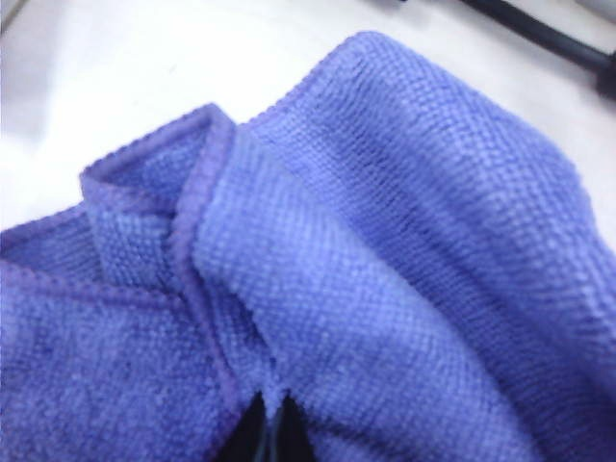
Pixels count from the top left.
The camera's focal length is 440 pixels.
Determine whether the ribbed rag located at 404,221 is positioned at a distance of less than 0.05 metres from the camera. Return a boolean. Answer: False
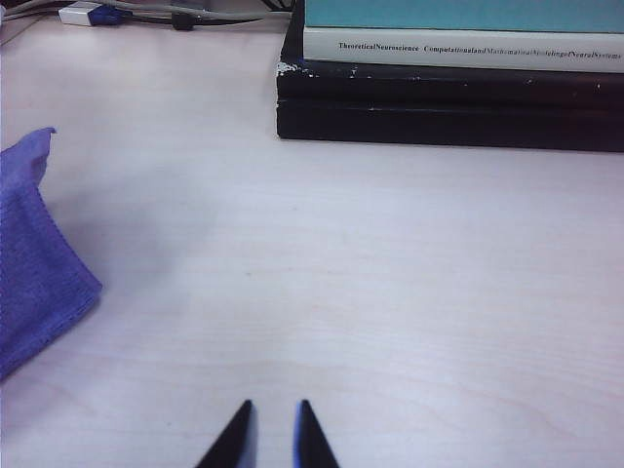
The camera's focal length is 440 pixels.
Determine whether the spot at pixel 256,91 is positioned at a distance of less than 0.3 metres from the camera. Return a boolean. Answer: False
